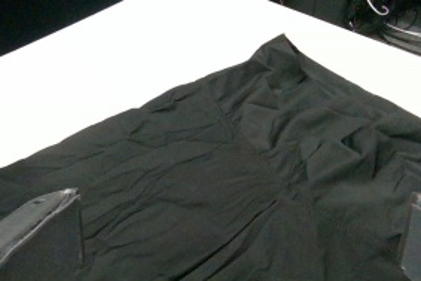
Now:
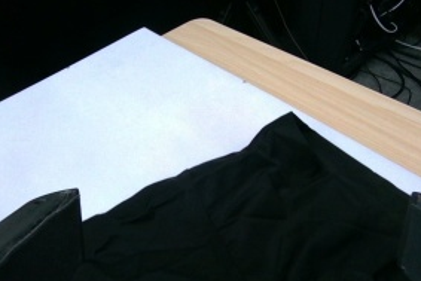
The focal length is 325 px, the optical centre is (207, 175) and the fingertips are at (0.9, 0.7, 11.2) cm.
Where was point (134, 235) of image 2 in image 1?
[162, 119]
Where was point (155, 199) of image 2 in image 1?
[178, 94]
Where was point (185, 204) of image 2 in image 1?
[200, 97]
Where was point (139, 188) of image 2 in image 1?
[163, 91]
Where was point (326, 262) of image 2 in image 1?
[307, 130]
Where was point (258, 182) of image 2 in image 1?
[257, 82]
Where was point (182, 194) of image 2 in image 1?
[198, 89]
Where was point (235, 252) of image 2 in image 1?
[240, 125]
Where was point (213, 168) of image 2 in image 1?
[222, 72]
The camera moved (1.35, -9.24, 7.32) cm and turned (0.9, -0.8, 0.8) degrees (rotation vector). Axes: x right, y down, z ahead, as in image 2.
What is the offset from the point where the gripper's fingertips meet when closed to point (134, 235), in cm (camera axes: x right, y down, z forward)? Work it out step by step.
Match in image 1: (162, 119)
Lens distortion: small
Corrected for the turn = (162, 119) rotated by (-0.9, 0.8, -0.8) degrees = (166, 125)
Shift in y = 125 - 235 = -110 px
Pixels from centre = 125 - 175 = -50 px
Depth = (focal length * move down - pixels from centre * move ahead) / shift = (325 * (-9.24) - (-50) * 7.32) / (-110) = (-3003 - (-366)) / (-110) = -2637 / (-110) = 24.0 cm
Right of the camera = (x - centre x) * depth / focal length = (134 - 207) * 24.0 / 325 = -5.4 cm
Down from the camera = (y - centre y) * depth / focal length = (235 - 175) * 24.0 / 325 = 4.4 cm
From the fingertips = (right, down, depth) - fingertips = (-5.4, 4.4, 24.0) - (0.9, 0.7, 11.2) = (-6.3, 3.7, 12.8) cm
Between the fingers? no
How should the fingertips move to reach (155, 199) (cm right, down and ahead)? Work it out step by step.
Match in image 1: (178, 94)
Lens distortion: small
Corrected for the turn = (178, 94) rotated by (-0.9, 0.8, -0.8) degrees = (182, 100)
Shift in y = 100 - 199 = -99 px
Pixels from centre = 100 - 175 = -75 px
Depth = (focal length * move down - pixels from centre * move ahead) / shift = (325 * (-9.24) - (-75) * 7.32) / (-99) = (-3003 - (-549)) / (-99) = -2454 / (-99) = 24.8 cm
Right of the camera = (x - centre x) * depth / focal length = (155 - 207) * 24.8 / 325 = -4.0 cm
Down from the camera = (y - centre y) * depth / focal length = (199 - 175) * 24.8 / 325 = 1.8 cm
From the fingertips = (right, down, depth) - fingertips = (-4.0, 1.8, 24.8) - (0.9, 0.7, 11.2) = (-4.9, 1.1, 13.6) cm
Between the fingers? no
